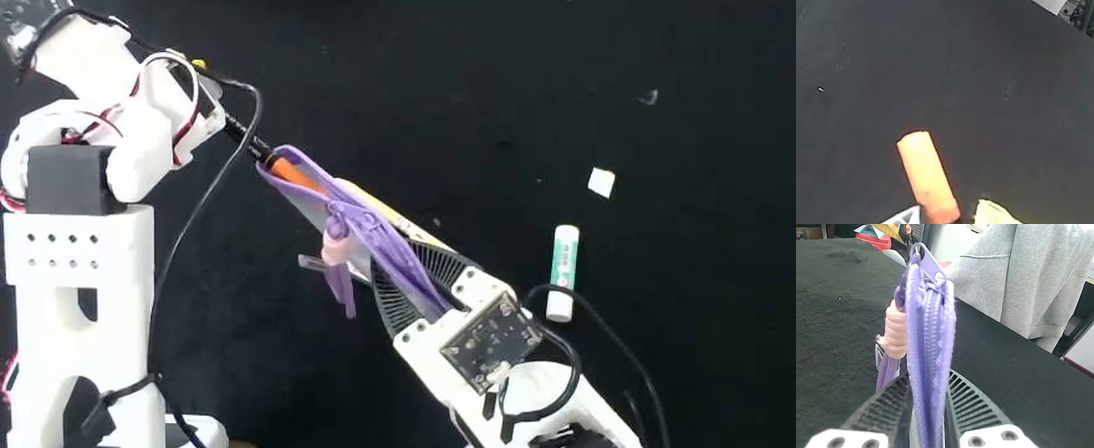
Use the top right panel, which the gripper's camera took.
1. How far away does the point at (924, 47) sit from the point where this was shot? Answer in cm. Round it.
I'd estimate 37 centimetres.
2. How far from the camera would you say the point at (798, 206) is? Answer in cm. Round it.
I'd say 30 centimetres.
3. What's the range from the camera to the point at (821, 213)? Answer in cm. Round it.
Maybe 31 centimetres.
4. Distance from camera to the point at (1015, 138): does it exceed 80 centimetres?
No.
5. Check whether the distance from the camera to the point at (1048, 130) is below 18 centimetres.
No.
